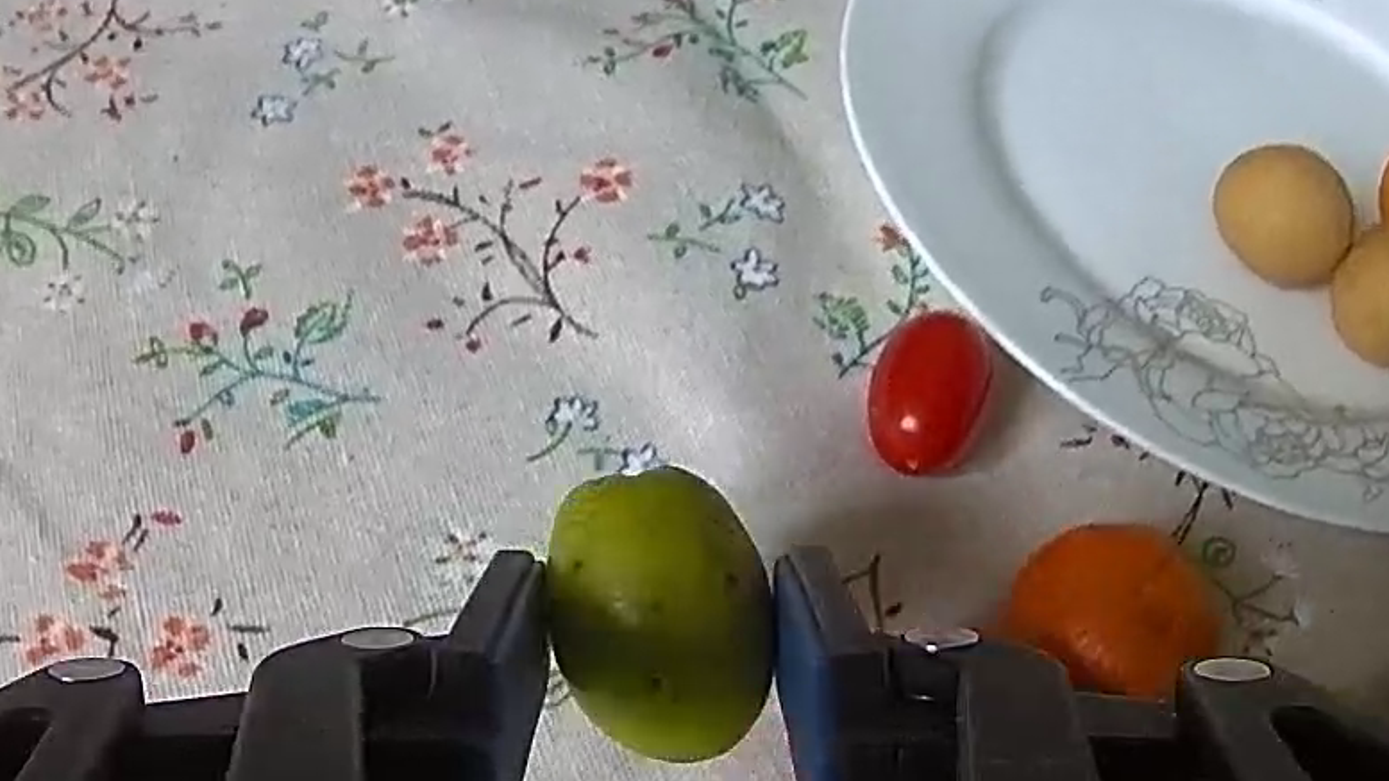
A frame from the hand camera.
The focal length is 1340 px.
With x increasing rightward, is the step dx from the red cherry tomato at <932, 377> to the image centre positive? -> no
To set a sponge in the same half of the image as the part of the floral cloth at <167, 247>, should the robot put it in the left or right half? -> left
